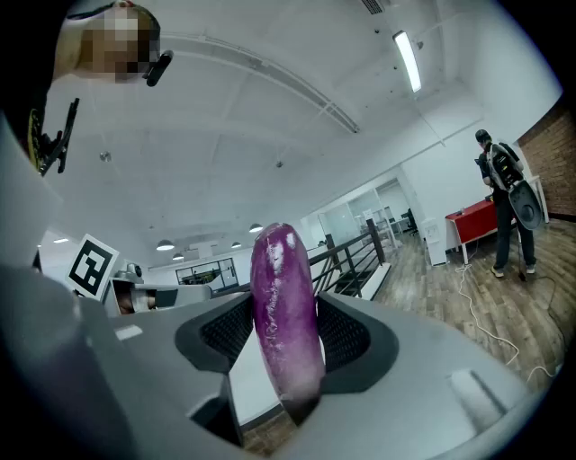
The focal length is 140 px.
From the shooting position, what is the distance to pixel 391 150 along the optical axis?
237.9 centimetres

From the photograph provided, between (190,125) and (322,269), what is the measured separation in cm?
449.9

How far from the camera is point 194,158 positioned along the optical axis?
8.422 ft

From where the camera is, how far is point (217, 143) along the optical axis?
8.030 feet

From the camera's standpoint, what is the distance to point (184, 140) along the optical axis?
2051mm

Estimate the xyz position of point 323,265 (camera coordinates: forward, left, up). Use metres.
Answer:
(3.761, -1.025, -1.082)

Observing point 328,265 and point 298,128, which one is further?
point 328,265

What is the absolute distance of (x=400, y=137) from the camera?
2.163 meters

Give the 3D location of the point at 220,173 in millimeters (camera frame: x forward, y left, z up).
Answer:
(3339, 1825, 1482)

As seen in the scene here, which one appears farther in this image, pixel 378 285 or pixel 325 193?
pixel 325 193

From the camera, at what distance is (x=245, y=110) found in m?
1.983

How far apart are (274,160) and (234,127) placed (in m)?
1.489

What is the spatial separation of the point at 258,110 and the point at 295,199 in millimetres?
3214

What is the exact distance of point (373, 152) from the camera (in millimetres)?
2724

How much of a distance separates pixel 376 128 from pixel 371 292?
3630 millimetres

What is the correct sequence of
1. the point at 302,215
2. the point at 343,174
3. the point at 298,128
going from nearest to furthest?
the point at 298,128
the point at 343,174
the point at 302,215

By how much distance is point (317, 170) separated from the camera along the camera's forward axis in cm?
403.9
